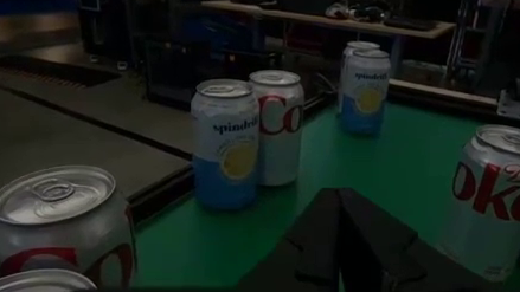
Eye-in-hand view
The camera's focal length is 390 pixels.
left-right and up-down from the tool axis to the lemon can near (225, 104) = 0.075 meters left, 0.032 meters down
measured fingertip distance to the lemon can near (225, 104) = 0.250 meters
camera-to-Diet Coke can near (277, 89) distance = 0.389 meters
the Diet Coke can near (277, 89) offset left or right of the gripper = 0.031 meters left
